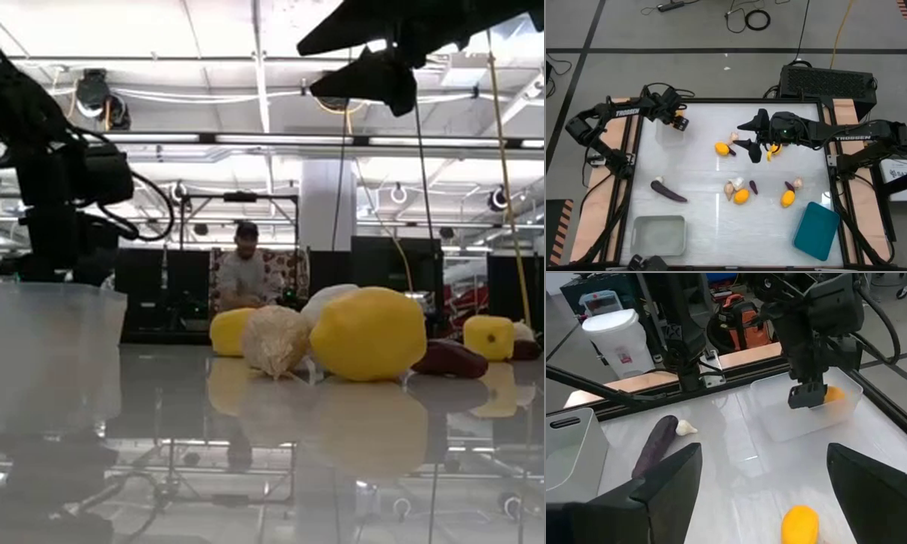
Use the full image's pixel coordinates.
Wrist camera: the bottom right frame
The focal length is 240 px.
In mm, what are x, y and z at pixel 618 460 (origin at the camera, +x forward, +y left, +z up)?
(490, 212, -103)

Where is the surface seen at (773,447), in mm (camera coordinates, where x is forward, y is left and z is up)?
(446, -88, -72)

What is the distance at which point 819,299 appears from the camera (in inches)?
12.76

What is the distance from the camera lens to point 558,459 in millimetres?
516

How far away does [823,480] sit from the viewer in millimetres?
374

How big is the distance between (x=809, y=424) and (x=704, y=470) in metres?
0.209

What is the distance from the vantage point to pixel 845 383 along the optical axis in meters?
0.469

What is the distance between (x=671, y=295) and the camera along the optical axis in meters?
0.445

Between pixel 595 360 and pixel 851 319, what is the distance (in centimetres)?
306.8

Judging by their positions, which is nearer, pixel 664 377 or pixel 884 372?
pixel 664 377

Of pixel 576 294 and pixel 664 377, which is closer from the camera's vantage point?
pixel 664 377

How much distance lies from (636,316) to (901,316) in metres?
2.842

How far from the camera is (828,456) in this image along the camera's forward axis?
103 mm

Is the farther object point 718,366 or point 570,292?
point 570,292

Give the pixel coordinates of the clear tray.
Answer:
[803,416]

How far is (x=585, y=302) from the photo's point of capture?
2260 mm

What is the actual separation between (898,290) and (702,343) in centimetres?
381.6

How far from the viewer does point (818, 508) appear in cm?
34.3
